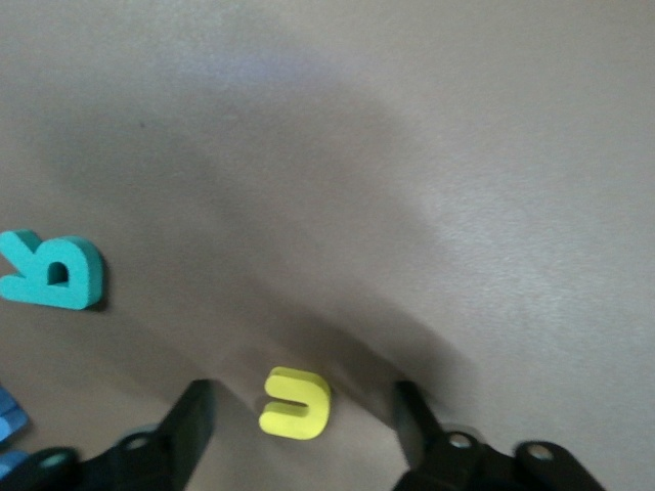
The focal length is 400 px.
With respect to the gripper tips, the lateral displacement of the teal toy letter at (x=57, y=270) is 8.8 centimetres to the left.
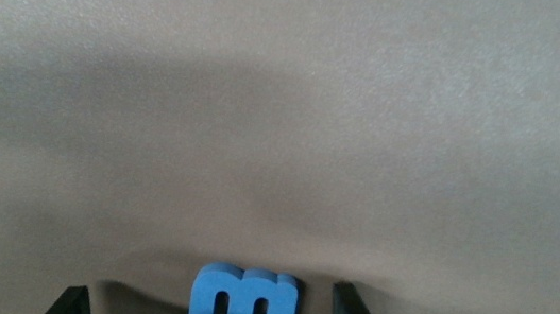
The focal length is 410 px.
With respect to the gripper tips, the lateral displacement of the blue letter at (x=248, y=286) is 1.4 centimetres to the right.
